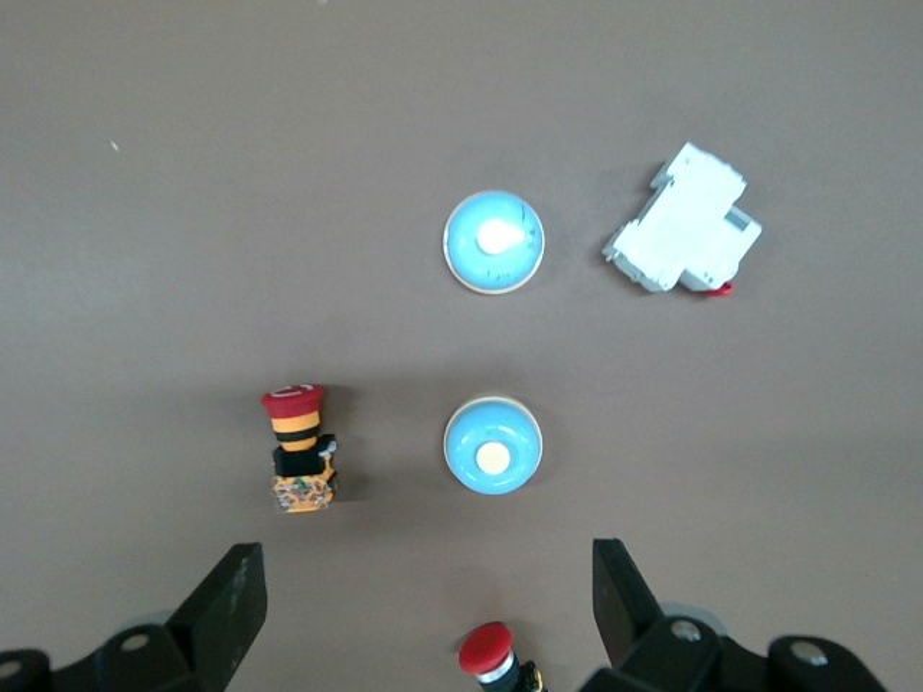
Counting pixel columns from the left edge, does the white breaker sit in a lower-numbered column than the red-topped button located at (x=485, y=649)? -> No
In a copy of this image mirrored top-to-bottom, is the white breaker to the left or right of the red-topped button located at (x=485, y=649)? -> Right
